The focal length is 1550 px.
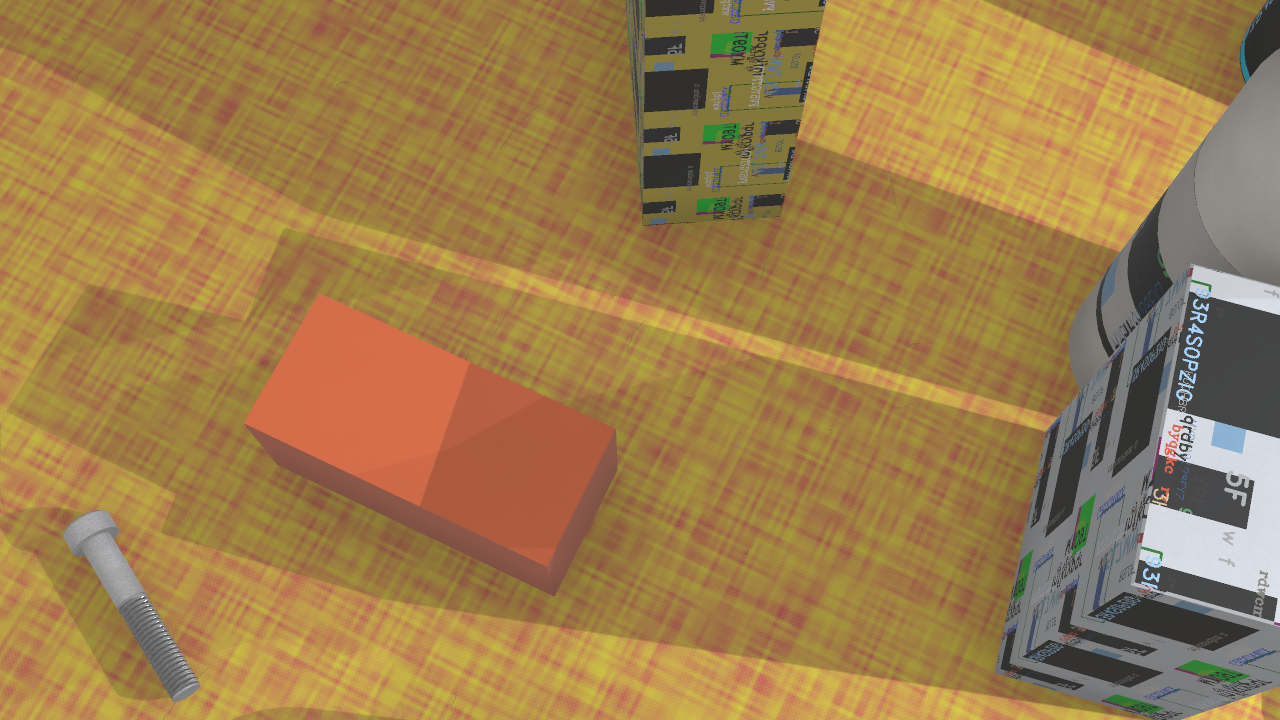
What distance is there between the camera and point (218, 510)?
1.987 feet

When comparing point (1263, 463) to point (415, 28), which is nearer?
point (1263, 463)

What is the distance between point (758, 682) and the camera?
1.916ft

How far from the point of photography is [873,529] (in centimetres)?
60.4

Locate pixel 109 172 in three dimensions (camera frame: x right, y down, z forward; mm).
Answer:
(-225, -79, 654)

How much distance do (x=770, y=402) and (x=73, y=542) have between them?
0.274m

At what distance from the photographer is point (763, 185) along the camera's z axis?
618mm

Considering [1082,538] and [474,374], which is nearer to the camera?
[1082,538]

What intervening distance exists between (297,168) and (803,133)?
0.708 ft

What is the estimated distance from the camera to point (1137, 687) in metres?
0.538

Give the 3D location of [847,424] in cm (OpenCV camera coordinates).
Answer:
(8.3, 2.6, 61.8)

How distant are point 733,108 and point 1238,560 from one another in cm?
23.5

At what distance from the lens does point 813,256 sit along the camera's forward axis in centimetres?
64.2

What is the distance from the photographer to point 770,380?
0.624m

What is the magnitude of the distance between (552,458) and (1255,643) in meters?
0.241

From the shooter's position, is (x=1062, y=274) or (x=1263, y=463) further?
(x=1062, y=274)

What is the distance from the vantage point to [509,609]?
0.593m
